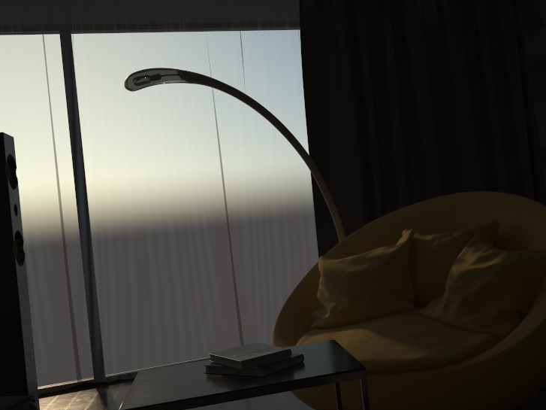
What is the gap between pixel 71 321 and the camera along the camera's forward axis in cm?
472

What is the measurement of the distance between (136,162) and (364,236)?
1.93m

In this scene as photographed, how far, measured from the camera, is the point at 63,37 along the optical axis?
481cm

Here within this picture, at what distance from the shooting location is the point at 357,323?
312cm

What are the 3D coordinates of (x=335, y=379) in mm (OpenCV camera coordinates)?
(158, 440, 1677)

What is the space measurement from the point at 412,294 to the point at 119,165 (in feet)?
8.18

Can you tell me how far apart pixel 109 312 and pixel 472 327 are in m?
2.87

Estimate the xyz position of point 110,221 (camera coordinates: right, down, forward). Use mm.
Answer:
(-1116, 112, 4820)

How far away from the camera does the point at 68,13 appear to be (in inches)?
190

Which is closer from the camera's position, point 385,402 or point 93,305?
point 385,402

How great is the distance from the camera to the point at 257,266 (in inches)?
196

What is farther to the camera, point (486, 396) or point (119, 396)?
point (119, 396)

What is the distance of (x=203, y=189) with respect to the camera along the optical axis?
4.95 meters

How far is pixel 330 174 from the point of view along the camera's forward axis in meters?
4.76

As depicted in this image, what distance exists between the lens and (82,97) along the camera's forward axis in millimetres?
4747

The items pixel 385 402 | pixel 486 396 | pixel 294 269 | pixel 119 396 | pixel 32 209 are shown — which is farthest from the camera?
pixel 294 269

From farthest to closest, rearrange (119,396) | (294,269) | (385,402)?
(294,269) → (119,396) → (385,402)

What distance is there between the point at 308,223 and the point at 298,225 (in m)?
0.10

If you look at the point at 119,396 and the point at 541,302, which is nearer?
the point at 541,302

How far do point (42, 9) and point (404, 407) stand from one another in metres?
3.73

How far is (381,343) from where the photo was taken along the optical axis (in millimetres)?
2724

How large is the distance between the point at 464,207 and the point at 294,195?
1837 millimetres

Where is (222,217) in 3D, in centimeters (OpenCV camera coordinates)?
(-36, 9, 494)
